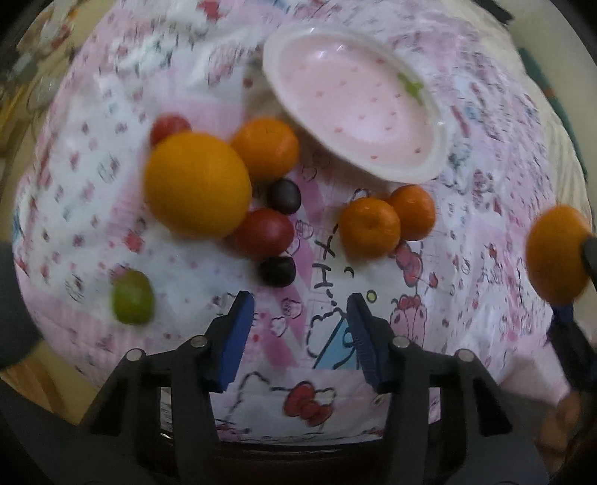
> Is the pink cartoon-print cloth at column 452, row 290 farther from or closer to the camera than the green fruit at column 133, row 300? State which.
farther
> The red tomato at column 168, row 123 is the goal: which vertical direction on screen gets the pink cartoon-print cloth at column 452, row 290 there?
up
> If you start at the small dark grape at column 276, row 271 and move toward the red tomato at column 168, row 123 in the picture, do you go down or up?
up
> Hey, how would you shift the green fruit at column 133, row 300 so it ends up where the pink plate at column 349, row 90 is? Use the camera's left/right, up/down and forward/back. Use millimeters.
138 millimeters right, 178 millimeters up, 89 millimeters forward
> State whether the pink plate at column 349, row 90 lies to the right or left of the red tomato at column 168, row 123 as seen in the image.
right
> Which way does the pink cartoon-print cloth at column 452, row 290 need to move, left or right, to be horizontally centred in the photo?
left
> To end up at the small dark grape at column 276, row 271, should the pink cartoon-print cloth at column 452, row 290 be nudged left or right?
left
